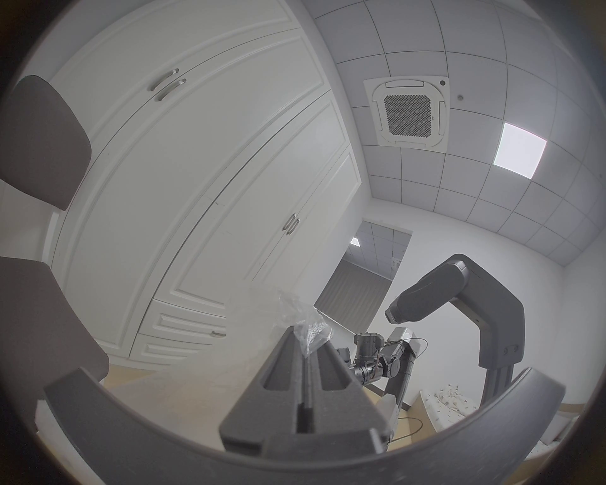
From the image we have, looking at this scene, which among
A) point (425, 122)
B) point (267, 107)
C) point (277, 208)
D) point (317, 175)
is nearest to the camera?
point (267, 107)

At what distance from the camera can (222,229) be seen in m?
0.607

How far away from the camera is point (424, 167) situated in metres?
1.774

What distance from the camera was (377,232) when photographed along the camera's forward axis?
402.8 cm

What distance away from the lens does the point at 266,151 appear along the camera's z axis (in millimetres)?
627

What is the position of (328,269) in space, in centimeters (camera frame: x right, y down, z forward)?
(42.0, 42.9, 271.0)

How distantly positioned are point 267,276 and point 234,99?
832 mm

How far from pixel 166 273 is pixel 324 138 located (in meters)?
1.011

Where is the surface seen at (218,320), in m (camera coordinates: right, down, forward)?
(-0.422, 0.384, 0.716)

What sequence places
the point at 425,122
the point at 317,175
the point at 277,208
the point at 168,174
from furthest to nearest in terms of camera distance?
1. the point at 425,122
2. the point at 317,175
3. the point at 277,208
4. the point at 168,174

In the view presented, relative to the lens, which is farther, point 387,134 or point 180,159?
point 387,134

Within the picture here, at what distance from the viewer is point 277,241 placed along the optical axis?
0.855m

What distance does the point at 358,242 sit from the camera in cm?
513.0

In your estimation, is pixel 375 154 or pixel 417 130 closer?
pixel 417 130

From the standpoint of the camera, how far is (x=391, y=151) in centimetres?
190.9

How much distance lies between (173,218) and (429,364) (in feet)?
9.020

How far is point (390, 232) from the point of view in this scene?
356.8 cm

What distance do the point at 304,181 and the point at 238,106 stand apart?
1.586ft

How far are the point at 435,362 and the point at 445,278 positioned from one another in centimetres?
243.5

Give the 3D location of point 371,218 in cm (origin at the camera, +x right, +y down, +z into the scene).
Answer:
(125.0, -45.0, 285.1)

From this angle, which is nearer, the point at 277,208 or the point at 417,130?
the point at 277,208

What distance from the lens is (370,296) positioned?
5.660 metres

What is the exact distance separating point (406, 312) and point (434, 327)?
2.389m
